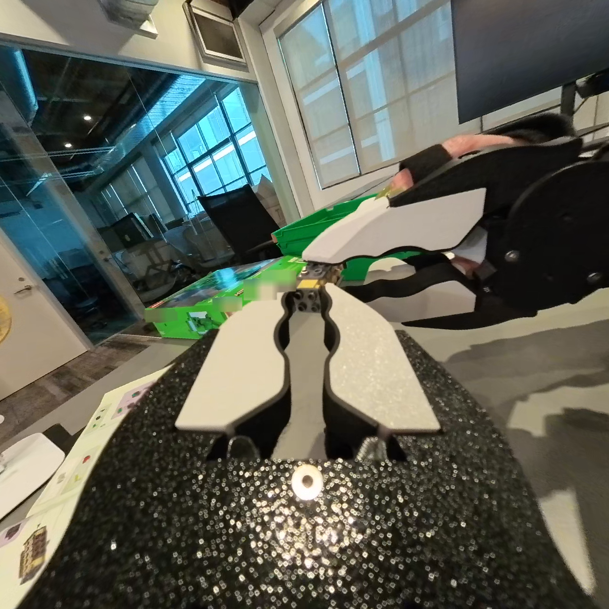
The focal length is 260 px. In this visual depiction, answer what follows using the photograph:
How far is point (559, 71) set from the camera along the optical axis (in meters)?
1.681

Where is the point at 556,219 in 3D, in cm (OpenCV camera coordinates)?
(11.1, -3.8, 11.2)

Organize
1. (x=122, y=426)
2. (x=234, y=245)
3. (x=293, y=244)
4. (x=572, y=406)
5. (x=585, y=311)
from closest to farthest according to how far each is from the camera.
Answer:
(x=122, y=426)
(x=572, y=406)
(x=585, y=311)
(x=293, y=244)
(x=234, y=245)

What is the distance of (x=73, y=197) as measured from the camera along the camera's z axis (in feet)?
9.710

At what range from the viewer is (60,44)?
1.963m

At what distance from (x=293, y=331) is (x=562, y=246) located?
331mm

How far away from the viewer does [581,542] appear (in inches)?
4.93

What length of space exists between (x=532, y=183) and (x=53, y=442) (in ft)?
1.836

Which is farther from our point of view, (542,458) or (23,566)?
(23,566)

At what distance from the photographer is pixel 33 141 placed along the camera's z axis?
8.865 feet

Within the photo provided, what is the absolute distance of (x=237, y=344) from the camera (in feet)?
0.287

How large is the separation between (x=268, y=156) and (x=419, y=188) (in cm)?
458.1

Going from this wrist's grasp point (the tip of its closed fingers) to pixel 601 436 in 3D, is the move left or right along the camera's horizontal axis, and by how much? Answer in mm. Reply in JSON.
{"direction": "right", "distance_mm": 185}

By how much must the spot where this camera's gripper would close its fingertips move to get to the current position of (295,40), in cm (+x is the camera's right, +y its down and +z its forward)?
(-12.7, -357.3, 332.2)

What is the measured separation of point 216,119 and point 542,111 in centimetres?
446.9

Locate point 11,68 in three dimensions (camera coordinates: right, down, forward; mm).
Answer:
(-2660, -2139, 2318)

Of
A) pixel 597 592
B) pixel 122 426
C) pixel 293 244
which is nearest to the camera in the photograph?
pixel 122 426

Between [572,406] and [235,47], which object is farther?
[235,47]

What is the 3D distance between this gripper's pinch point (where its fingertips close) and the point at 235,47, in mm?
4633

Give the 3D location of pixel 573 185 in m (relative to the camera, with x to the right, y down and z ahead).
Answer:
(0.110, -0.049, 0.105)

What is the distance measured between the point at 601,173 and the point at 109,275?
4128 millimetres

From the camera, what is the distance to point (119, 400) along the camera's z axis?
0.391 metres

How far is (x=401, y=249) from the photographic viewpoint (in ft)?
0.436

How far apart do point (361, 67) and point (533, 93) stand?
2.296 metres

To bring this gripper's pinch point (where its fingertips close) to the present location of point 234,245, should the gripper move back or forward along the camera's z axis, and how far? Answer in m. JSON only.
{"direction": "forward", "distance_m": 1.159}

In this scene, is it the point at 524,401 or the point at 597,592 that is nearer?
the point at 597,592

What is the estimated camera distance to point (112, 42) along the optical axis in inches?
88.20
